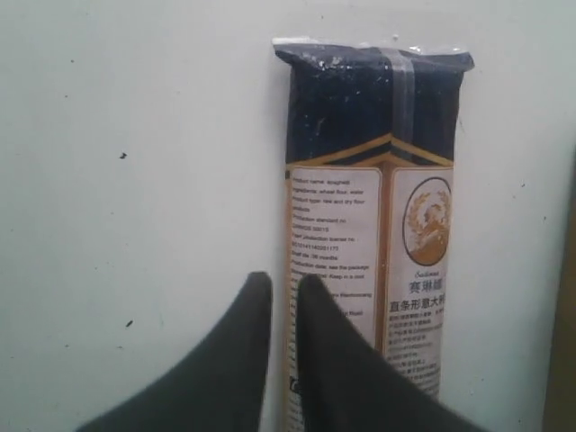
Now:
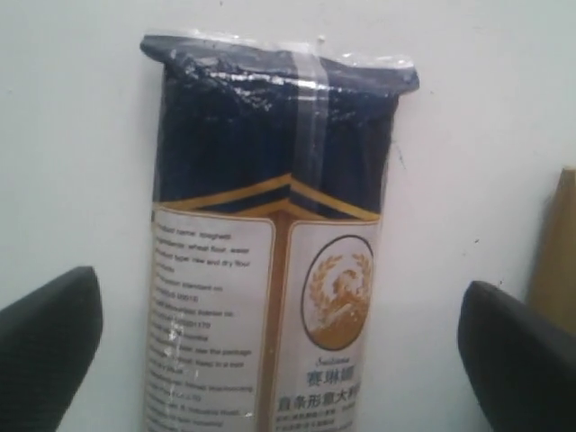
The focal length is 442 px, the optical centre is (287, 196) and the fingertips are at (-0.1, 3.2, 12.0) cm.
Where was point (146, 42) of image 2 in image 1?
[278, 49]
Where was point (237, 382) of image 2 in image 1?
[360, 289]
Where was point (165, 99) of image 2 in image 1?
[295, 87]
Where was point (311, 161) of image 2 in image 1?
[405, 123]
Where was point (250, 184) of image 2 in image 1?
[362, 142]
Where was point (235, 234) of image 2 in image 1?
[353, 180]
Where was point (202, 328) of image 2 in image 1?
[332, 250]
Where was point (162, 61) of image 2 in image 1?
[289, 62]
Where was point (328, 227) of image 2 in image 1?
[420, 171]
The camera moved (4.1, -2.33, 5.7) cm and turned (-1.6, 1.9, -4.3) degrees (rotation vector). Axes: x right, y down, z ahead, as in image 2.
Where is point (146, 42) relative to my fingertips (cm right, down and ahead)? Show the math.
Match in image 1: (278, 49)
Lens distortion: small
With the camera's turn undone = (278, 49) rotated by (1.6, -1.9, 4.3) degrees = (275, 34)
Disparity in x = 275 - 146 = 129 px
Pixels from centre = 275 - 287 = -12 px
Depth = (focal length × move right - pixels from centre × move ahead) / disparity = (442 × 4.1 - (-12) × 5.7) / 129 = (1812.2 - (-68.4)) / 129 = 1880.6 / 129 = 14.6 cm
Right of the camera = (x - centre x) × depth / focal length = (146 - 287) × 14.6 / 442 = -4.7 cm
Down from the camera = (y - centre y) × depth / focal length = (42 - 196) × 14.6 / 442 = -5.1 cm
From the fingertips = (right, down, depth) - fingertips = (-4.7, -5.1, 14.6) - (-0.1, 3.2, 12.0) = (-4.6, -8.3, 2.6) cm
Is that point where the fingertips would close? no
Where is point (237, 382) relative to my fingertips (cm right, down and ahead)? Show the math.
Match in image 1: (360, 289)
Lens distortion: small
With the camera's turn undone = (360, 289) rotated by (1.6, -1.9, 4.3) degrees = (338, 280)
Disparity in y = 280 - 382 = -102 px
Pixels from centre = 280 - 196 = 84 px
Depth = (focal length × move down - pixels from centre × move ahead) / disparity = (442 × (-2.33) - 84 × 5.7) / (-102) = (-1029.86 - 478.8) / (-102) = -1508.66 / (-102) = 14.8 cm
Right of the camera = (x - centre x) × depth / focal length = (237 - 287) × 14.8 / 442 = -1.7 cm
Down from the camera = (y - centre y) × depth / focal length = (382 - 196) × 14.8 / 442 = 6.2 cm
From the fingertips = (right, down, depth) - fingertips = (-1.7, 6.2, 14.8) - (-0.1, 3.2, 12.0) = (-1.6, 3.0, 2.8) cm
Is that point where the fingertips would close? no
